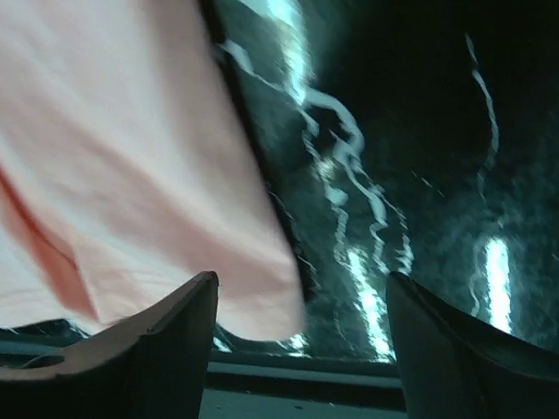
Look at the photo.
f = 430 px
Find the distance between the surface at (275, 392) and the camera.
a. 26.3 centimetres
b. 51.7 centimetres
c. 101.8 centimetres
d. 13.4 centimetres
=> a
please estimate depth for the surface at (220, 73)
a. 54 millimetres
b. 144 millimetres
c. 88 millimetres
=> b
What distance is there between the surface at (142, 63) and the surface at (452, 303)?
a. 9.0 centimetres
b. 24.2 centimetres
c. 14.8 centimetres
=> c
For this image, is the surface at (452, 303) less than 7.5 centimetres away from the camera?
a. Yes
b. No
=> b
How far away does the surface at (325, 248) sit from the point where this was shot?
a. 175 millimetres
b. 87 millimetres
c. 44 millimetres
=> a
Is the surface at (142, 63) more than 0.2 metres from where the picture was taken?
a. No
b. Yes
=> a
